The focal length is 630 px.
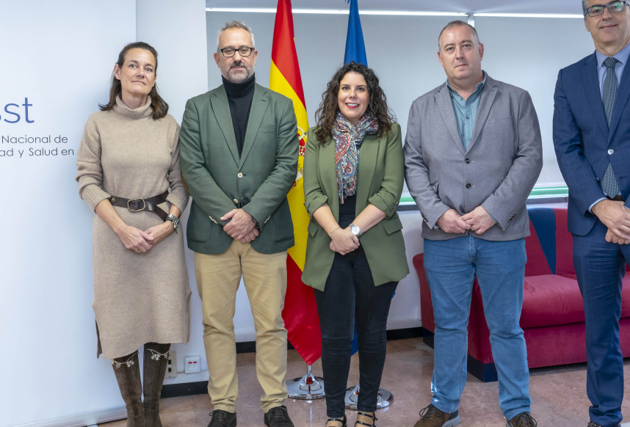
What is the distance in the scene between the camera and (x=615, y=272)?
8.50 ft

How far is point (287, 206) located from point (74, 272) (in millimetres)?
1110

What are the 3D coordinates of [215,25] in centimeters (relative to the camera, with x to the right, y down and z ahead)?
(-71, -134, 444)

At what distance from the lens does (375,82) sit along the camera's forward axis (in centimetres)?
283

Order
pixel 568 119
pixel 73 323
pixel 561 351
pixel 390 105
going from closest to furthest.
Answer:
pixel 568 119 → pixel 73 323 → pixel 561 351 → pixel 390 105

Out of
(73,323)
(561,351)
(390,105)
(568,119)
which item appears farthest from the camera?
(390,105)

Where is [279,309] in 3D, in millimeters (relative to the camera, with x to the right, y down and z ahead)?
(-168, 457, 3006)

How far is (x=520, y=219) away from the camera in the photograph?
8.97 feet

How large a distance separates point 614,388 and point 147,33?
296 centimetres

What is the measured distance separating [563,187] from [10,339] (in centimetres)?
402

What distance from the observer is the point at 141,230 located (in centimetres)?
285

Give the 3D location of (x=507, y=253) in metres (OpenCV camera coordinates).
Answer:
(0.83, 0.17, 2.71)

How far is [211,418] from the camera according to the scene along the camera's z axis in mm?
3069

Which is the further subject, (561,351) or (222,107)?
(561,351)

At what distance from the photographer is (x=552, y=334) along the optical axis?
3.76 metres

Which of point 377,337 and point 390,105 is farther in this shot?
point 390,105

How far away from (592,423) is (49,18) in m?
3.11

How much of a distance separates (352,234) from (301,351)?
1.16 meters

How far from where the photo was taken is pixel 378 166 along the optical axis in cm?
274

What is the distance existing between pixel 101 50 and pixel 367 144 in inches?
57.8

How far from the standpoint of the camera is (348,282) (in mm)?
2736

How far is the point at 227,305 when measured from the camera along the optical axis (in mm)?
2975

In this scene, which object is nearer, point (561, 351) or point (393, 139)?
point (393, 139)
